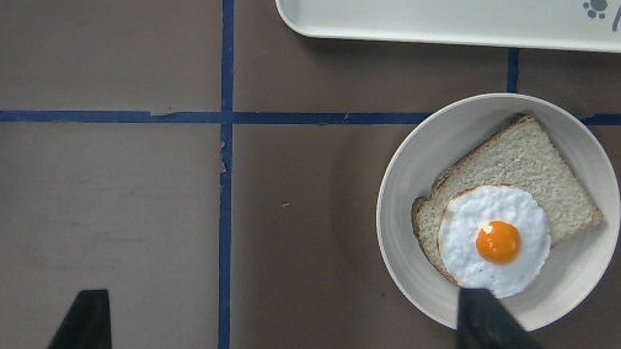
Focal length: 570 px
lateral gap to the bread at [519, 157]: 0.216 meters right.
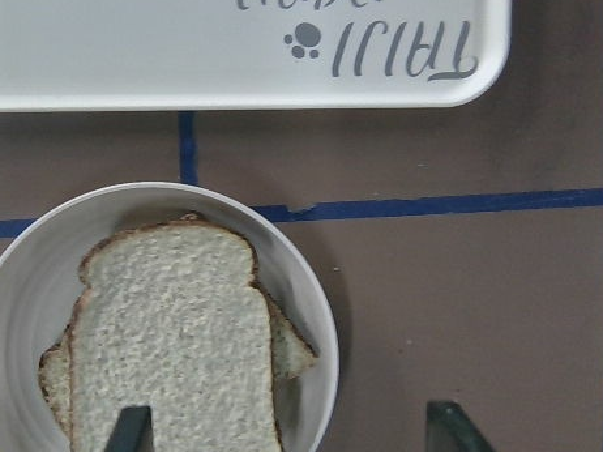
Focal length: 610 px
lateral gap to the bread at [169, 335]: 0.050 meters left.
